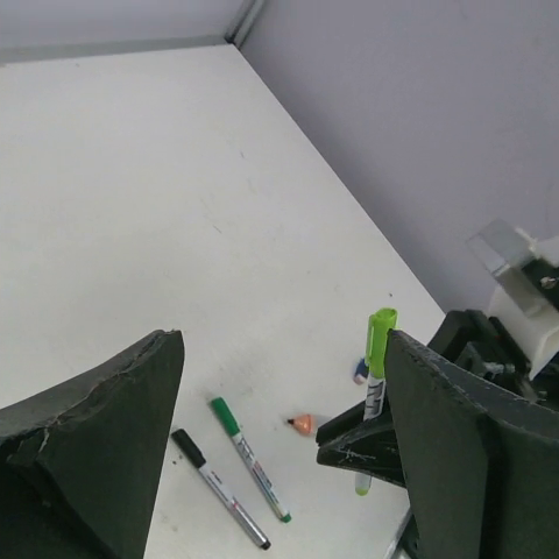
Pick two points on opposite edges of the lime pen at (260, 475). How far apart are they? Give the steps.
Actual span ≈ 14.1 cm
Endpoints: (215, 398), (287, 522)
Span in the image = √((287 − 215)² + (522 − 398)²) = 143 px
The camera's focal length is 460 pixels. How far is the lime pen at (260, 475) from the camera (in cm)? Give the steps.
Distance = focal length × actual span ÷ span in the image = 460 × 14.1 ÷ 143 = 45.4 cm
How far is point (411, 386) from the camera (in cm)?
11.6
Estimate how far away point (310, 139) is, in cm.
79.8
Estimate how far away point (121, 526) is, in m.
0.097
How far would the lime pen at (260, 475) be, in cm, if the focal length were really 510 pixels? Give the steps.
Distance = focal length × actual span ÷ span in the image = 510 × 14.1 ÷ 143 = 50.3 cm
